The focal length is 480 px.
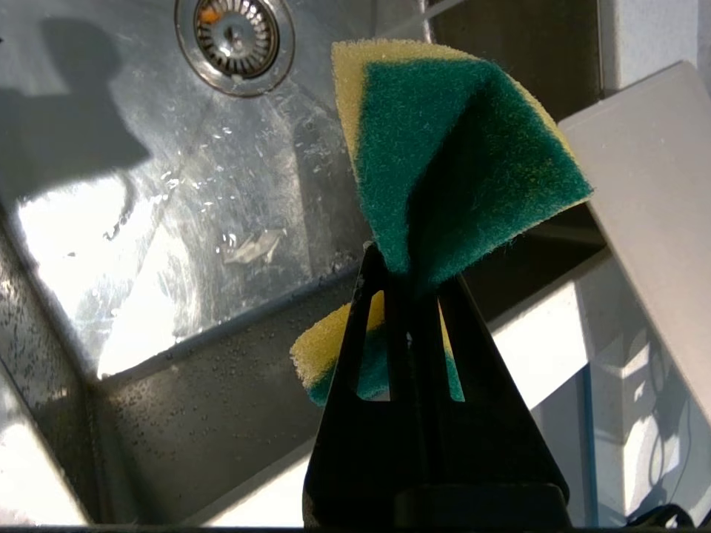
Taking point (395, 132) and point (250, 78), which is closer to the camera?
point (395, 132)

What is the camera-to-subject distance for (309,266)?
20.93 inches

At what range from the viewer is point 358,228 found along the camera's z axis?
561mm

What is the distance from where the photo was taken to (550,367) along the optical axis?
0.439m

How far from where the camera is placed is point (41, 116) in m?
0.383

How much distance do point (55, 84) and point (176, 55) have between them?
101mm

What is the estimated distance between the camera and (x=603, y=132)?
0.388 metres

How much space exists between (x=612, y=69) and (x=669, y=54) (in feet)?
0.340

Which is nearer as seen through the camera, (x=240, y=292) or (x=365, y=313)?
(x=365, y=313)

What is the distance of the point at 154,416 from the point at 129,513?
0.102 metres

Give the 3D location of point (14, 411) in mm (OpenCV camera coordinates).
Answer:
(-150, 64, 213)

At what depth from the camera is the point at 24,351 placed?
10.67 inches

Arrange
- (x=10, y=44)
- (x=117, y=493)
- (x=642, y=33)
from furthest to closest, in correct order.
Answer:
(x=642, y=33), (x=10, y=44), (x=117, y=493)

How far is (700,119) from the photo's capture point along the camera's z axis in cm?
44.3

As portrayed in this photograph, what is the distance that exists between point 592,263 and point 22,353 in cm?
45.9

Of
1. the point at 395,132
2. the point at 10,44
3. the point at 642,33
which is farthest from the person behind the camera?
the point at 642,33

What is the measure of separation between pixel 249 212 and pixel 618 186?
0.334 metres

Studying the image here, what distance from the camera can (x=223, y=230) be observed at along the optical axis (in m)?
0.476

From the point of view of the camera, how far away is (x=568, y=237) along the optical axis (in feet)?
1.694

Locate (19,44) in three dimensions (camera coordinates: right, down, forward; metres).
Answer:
(-0.255, -0.169, 0.372)

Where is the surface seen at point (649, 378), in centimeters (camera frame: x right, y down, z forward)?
(35.0, 13.4, 56.4)

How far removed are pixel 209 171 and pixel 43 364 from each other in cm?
22.6
